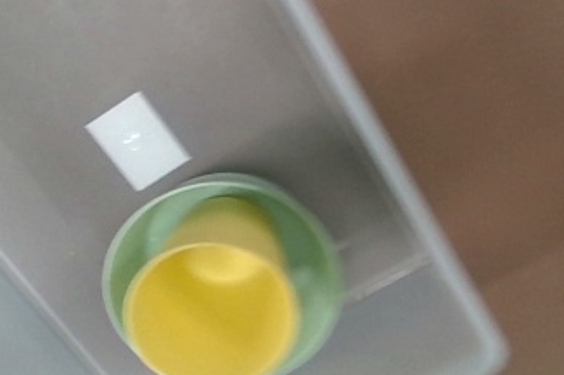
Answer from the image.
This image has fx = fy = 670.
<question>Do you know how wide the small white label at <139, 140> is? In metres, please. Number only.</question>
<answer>0.034</answer>
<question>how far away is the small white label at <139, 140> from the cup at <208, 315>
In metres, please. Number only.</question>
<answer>0.101</answer>
